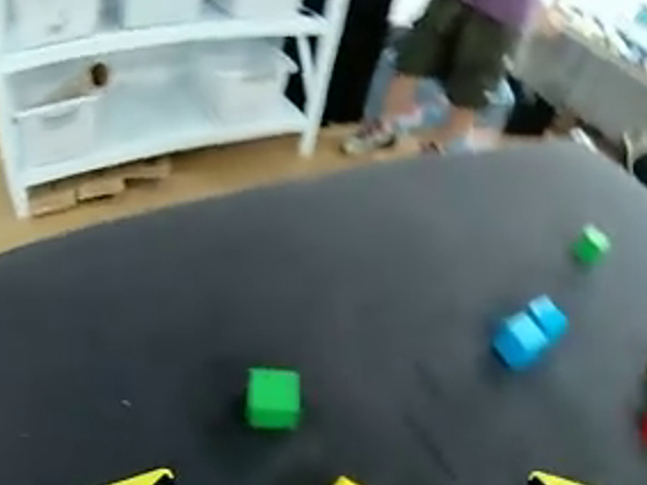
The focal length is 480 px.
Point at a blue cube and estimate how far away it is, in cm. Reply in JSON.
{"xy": [517, 339], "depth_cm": 37.8}
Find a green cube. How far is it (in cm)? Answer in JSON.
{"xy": [273, 394], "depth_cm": 30.0}
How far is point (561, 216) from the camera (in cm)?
58.6
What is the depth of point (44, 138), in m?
1.196
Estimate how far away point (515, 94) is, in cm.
205.7
